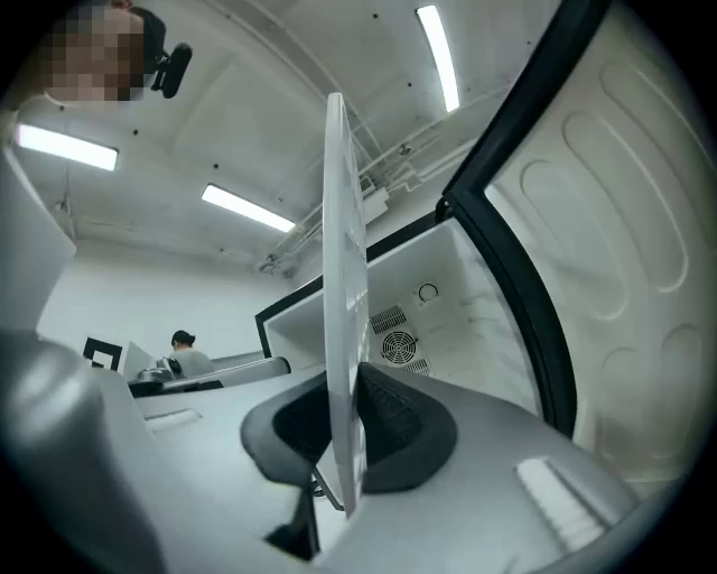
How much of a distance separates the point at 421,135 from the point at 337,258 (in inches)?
113.93

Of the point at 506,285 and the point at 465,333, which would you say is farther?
the point at 465,333

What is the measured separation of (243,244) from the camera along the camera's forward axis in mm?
2587

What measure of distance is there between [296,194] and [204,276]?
1956 mm

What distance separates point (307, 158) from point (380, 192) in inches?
42.72

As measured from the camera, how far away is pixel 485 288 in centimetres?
19.6

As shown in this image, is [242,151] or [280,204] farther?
[280,204]

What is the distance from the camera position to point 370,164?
1872 mm

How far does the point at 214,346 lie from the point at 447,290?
281.1 centimetres

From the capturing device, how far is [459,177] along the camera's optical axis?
155 mm

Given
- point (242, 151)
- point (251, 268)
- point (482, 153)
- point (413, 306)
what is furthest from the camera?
point (251, 268)

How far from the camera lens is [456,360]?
1.159 ft

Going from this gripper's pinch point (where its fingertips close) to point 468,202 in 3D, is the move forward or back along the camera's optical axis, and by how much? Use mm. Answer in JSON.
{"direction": "forward", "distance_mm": 49}

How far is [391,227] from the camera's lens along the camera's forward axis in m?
2.632

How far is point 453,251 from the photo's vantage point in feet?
0.799

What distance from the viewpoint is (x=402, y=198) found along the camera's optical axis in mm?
2546

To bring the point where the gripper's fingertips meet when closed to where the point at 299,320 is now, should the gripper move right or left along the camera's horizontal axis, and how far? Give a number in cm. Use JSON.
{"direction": "left", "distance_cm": 10.9}

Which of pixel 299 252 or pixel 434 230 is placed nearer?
pixel 434 230

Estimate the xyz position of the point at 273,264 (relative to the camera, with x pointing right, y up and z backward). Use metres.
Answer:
(-1.625, 0.393, -3.097)

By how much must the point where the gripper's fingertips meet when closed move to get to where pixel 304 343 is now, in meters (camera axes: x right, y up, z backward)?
(-0.115, -0.084, -0.262)

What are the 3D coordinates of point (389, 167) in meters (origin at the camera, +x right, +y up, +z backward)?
(0.474, 1.731, -2.205)

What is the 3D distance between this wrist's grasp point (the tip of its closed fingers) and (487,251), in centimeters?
18.9

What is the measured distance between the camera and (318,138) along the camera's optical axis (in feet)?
5.553

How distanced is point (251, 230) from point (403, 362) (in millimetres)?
2929

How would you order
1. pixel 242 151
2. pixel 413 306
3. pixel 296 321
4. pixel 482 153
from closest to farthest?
pixel 482 153, pixel 296 321, pixel 413 306, pixel 242 151

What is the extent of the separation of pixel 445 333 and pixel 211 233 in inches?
122.28

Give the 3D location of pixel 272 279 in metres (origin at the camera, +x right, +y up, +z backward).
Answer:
(-1.745, 0.092, -3.286)
